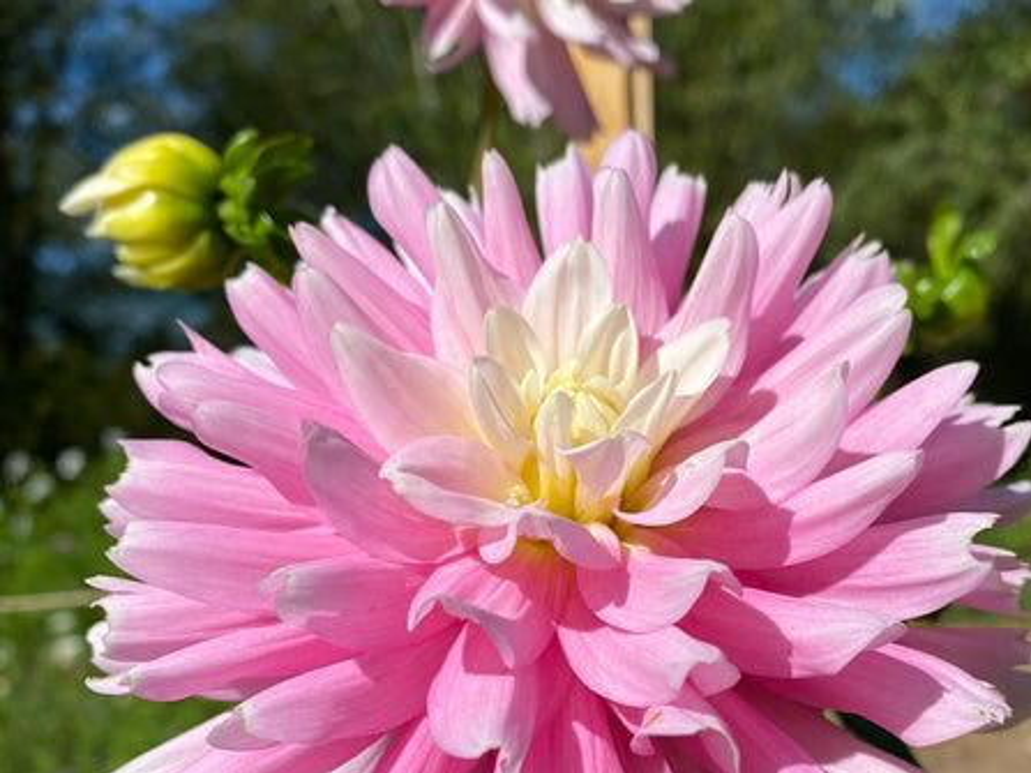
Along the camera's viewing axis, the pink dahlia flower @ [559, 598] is 0.357 metres out.
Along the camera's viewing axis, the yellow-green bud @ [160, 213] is 0.456 metres out.
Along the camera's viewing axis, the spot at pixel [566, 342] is 0.373 metres out.
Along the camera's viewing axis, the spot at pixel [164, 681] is 0.337 metres out.
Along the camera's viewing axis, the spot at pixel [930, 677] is 0.343 metres out.
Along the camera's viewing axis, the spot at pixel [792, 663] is 0.339 metres out.
